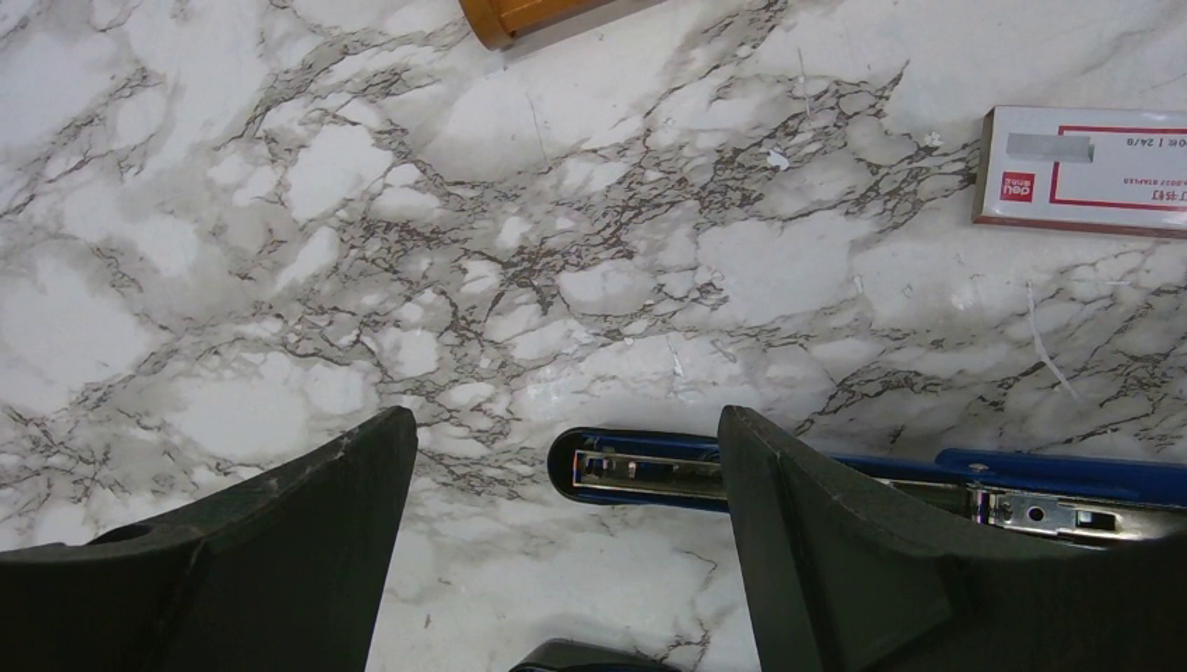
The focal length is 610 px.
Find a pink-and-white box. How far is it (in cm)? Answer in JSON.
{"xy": [1081, 167], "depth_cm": 20.1}
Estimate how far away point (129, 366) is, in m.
0.310
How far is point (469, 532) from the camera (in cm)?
25.9
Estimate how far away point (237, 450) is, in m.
0.291
